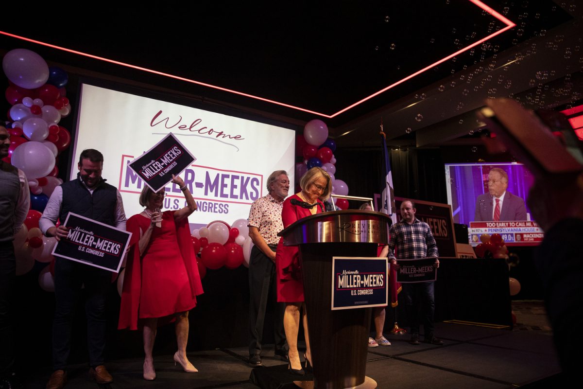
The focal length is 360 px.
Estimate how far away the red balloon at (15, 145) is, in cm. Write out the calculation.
Edge pixels: (8, 155), (26, 139)
Real size ≈ 25.8 cm
Size in pixels = √((26 - 8)² + (155 - 139)²) = 24 px
Distance = focal length · real size / size in pixels = 360 · 25.8 / 24 = 387.0 cm
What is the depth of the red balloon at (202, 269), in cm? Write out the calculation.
Edge pixels: (197, 257), (202, 279)
Real size ≈ 22.1 cm
Size in pixels = √((202 - 197)² + (279 - 257)²) = 23 px
Distance = focal length · real size / size in pixels = 360 · 22.1 / 23 = 345.9 cm
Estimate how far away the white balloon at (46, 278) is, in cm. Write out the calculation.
Edge pixels: (45, 267), (49, 292)
Real size ≈ 20.7 cm
Size in pixels = √((49 - 45)² + (292 - 267)²) = 25 px
Distance = focal length · real size / size in pixels = 360 · 20.7 / 25 = 298.1 cm
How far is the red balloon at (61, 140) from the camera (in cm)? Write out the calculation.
Edge pixels: (65, 128), (59, 151)
Real size ≈ 28.8 cm
Size in pixels = √((65 - 59)² + (151 - 128)²) = 24 px
Distance = focal length · real size / size in pixels = 360 · 28.8 / 24 = 432.0 cm
